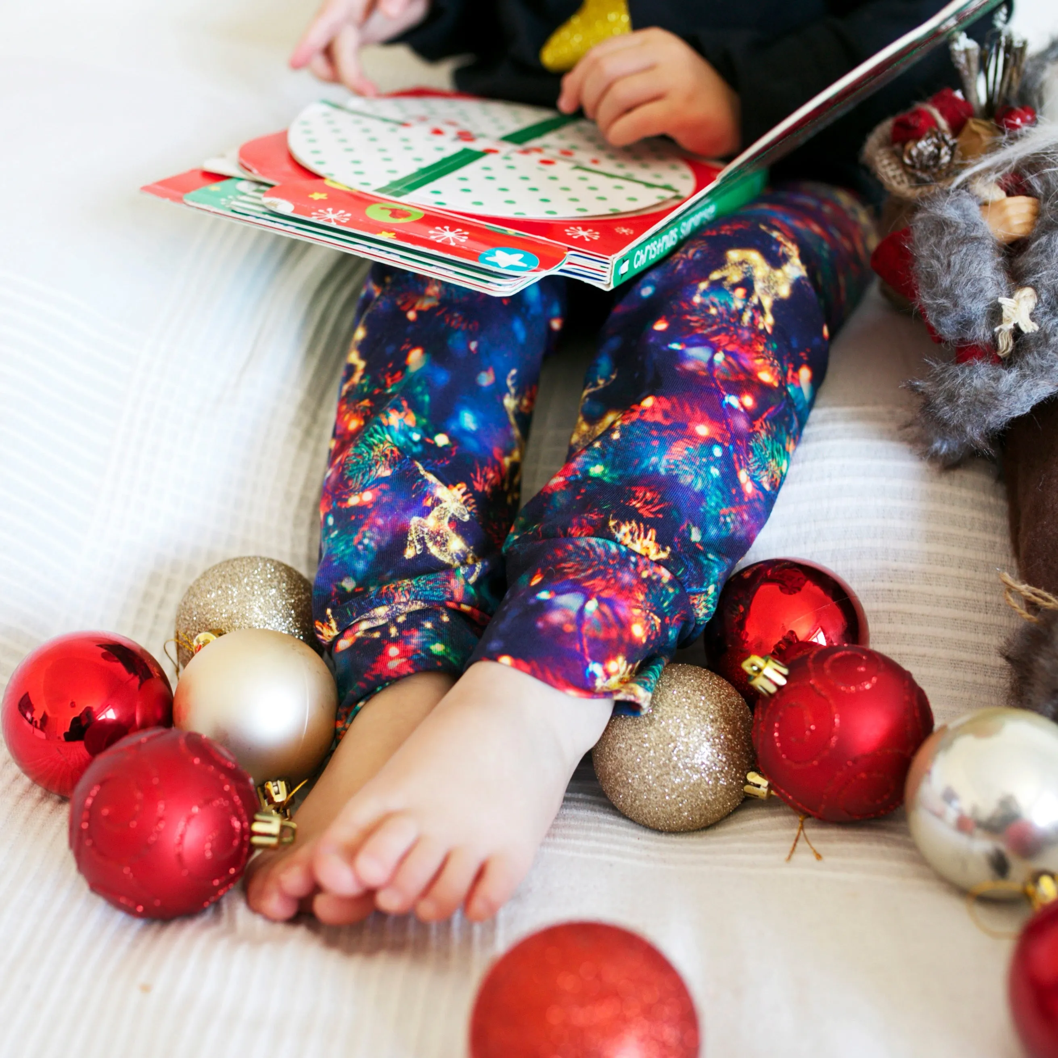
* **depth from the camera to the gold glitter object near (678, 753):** 528mm
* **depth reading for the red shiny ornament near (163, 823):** 473mm
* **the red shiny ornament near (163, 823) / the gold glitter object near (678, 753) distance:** 175mm
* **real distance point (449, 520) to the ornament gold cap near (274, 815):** 147mm
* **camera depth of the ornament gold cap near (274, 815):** 497mm
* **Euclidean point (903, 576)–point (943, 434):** 58mm
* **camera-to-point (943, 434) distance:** 596mm
